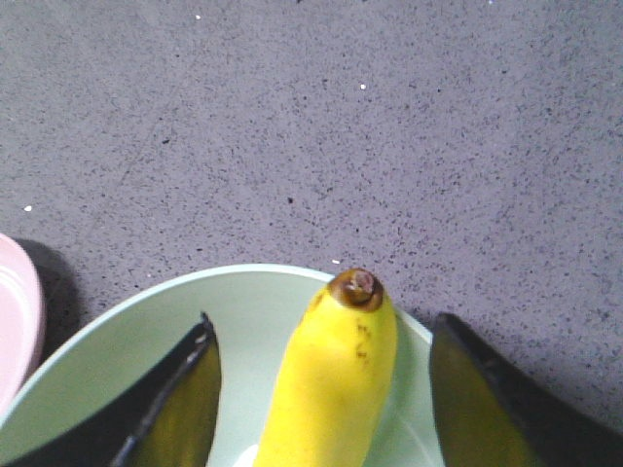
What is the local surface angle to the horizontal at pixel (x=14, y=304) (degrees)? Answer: 12
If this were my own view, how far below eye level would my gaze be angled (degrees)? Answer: 56
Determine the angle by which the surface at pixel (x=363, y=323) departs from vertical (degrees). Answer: 43
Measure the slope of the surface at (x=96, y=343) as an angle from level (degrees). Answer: 73
